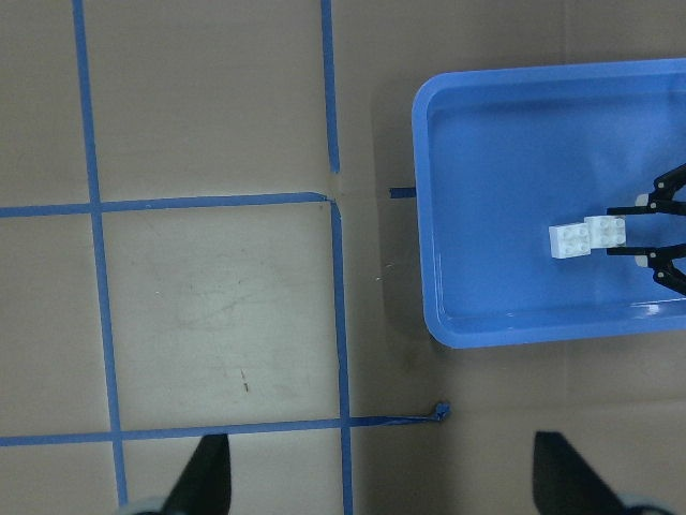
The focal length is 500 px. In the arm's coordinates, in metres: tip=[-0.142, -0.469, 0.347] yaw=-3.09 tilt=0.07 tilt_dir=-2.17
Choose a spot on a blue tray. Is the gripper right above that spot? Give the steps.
Blue tray: at (525, 150)
Where the gripper would land: (346, 296)
Offset right in the image ~ 0.186 m
Offset up in the image ~ 0.146 m
Image right, in the arm's axes = (cos(yaw), sin(yaw)) = (cos(-3.09), sin(-3.09)) = (-0.999, -0.052)
Image up, in the arm's axes = (-sin(yaw), cos(yaw)) = (0.052, -0.999)
Move = offset right * image right + offset up * image up = 0.186 * (-0.999, -0.052) + 0.146 * (0.052, -0.999) = (-0.178, -0.156) m
Target = tip + move = (-0.142, -0.469) + (-0.178, -0.156) = (-0.320, -0.625) m
Distance to move = sqrt((-0.178)**2 + (-0.156)**2) = 0.237 m
Lined up (within 0.02 m)? 0.237 >= 0.02, so no
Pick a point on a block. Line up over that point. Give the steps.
Block: at (570, 240)
Where the gripper would land: (346, 296)
Offset right in the image ~ 0.224 m
Offset up in the image ~ 0.054 m
Image right, in the arm's axes = (cos(yaw), sin(yaw)) = (cos(-3.09), sin(-3.09)) = (-0.999, -0.052)
Image up, in the arm's axes = (-sin(yaw), cos(yaw)) = (0.052, -0.999)
Move = offset right * image right + offset up * image up = 0.224 * (-0.999, -0.052) + 0.054 * (0.052, -0.999) = (-0.221, -0.066) m
Target = tip + move = (-0.142, -0.469) + (-0.221, -0.066) = (-0.363, -0.535) m
Distance to move = sqrt((-0.221)**2 + (-0.066)**2) = 0.231 m
Lined up before the move (within 0.02 m)? 0.231 >= 0.02, so no
